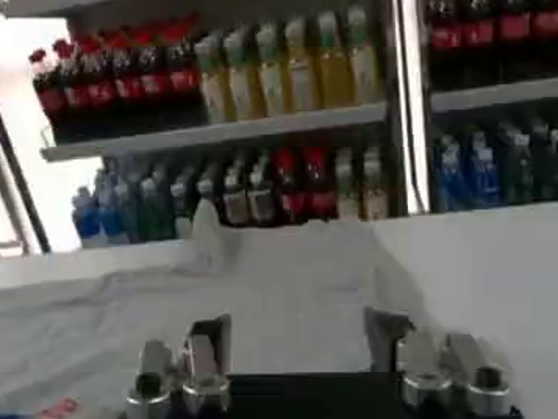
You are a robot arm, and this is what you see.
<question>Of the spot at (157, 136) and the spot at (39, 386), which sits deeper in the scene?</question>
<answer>spot at (157, 136)</answer>
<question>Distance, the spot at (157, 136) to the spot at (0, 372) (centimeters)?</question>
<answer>93</answer>
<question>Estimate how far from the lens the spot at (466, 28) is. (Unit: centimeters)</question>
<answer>111</answer>
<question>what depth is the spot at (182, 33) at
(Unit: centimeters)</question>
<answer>125</answer>
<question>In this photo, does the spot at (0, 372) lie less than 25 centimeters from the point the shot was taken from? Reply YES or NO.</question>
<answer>NO</answer>
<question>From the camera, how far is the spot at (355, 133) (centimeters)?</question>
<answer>139</answer>
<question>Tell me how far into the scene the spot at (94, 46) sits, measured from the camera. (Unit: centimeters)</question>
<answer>132</answer>
